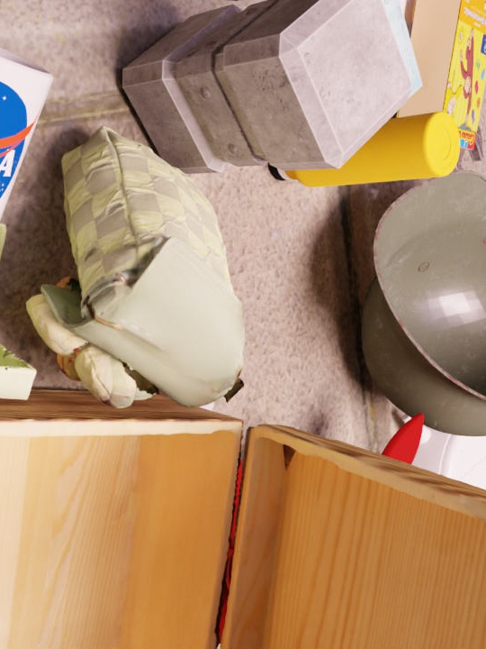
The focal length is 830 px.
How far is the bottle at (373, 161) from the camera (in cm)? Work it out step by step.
Opposite edges: (269, 170), (459, 141)
True span ≈ 14.1 cm
Span in pixels = √((459 − 269)² + (170 − 141)²) = 192 px
Distance from the camera = focal length × true span / span in pixels = 830 × 14.1 / 192 = 61.0 cm
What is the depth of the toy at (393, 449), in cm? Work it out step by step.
Opposite edges: (219, 609), (423, 417)
True span ≈ 21.3 cm
Span in pixels = √((423 − 219)² + (609 − 417)²) = 280 px
Distance from the camera = focal length × true span / span in pixels = 830 × 21.3 / 280 = 63.1 cm
